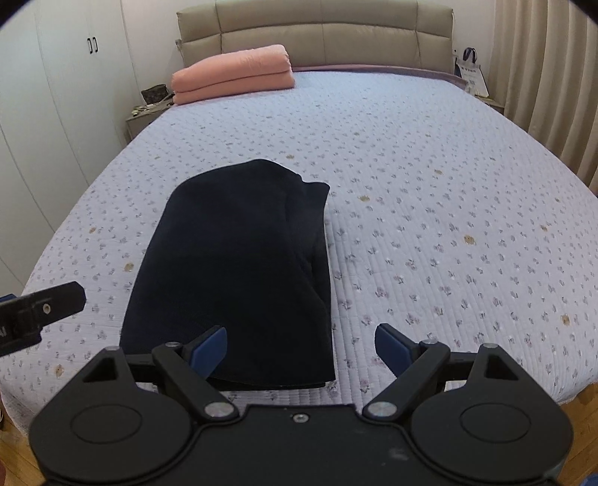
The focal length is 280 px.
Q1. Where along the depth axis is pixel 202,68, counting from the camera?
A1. 103.3 cm

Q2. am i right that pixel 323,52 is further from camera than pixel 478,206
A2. yep

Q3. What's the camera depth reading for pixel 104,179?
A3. 60.1 cm

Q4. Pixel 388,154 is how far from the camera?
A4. 56.6 cm

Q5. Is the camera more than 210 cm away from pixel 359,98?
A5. nope

